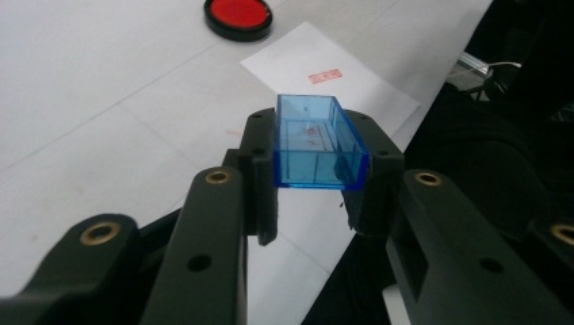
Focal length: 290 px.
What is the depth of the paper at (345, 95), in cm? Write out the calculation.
Real size ≈ 14.7 cm
Edge pixels: (273, 43), (394, 131)
Apparent size = √((394 - 273)² + (131 - 43)²) = 150 px
Distance = focal length · real size / apparent size = 290 · 14.7 / 150 = 28.4 cm
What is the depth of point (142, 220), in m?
0.18
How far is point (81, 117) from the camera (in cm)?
21.0
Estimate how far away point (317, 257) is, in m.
0.20
